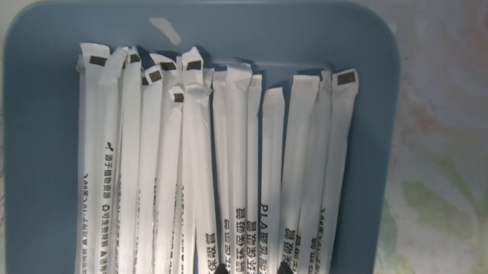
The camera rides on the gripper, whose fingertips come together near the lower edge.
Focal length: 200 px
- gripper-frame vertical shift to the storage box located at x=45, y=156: up by 33 mm
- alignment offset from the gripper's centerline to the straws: left by 54 mm; up by 22 mm
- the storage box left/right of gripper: left
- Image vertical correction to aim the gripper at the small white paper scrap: up
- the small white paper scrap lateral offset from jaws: left by 43 mm
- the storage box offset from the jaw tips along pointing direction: 44 mm
